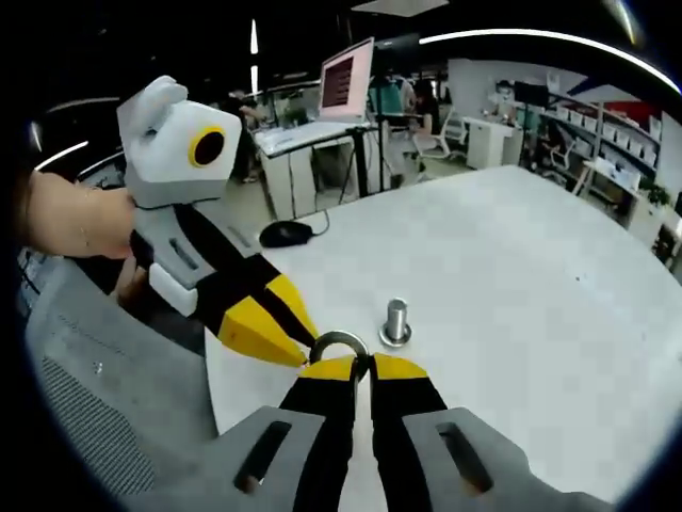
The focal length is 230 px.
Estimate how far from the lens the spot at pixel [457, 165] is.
119.4 inches

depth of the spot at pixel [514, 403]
6.3 inches

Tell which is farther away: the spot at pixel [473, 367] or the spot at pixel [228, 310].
The spot at pixel [473, 367]

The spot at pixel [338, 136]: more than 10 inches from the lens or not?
Yep

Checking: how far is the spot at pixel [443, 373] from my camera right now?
8.3 inches

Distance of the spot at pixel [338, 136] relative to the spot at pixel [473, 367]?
20.8 inches

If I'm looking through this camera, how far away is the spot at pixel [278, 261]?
15.4 inches

